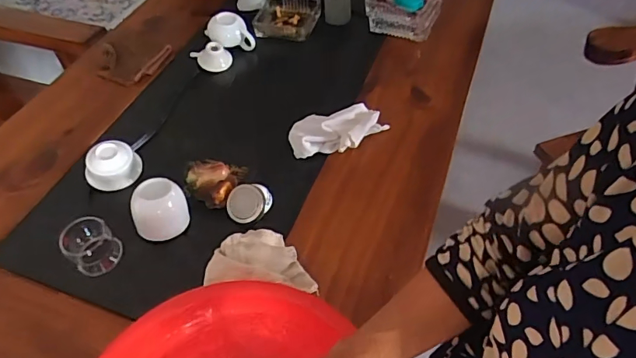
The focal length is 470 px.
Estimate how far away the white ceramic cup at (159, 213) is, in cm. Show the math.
Endpoints: (159, 177), (159, 241)
Physical size ≈ 9.3 cm
Size in pixels = 241 - 177 = 64 px
Depth = focal length · physical size / size in pixels = 470 · 9.3 / 64 = 68.3 cm
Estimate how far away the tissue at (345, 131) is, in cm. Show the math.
Endpoints: (291, 148), (388, 124)
Physical size ≈ 16.5 cm
Size in pixels = √((388 - 291)² + (148 - 124)²) = 100 px
Depth = focal length · physical size / size in pixels = 470 · 16.5 / 100 = 77.5 cm
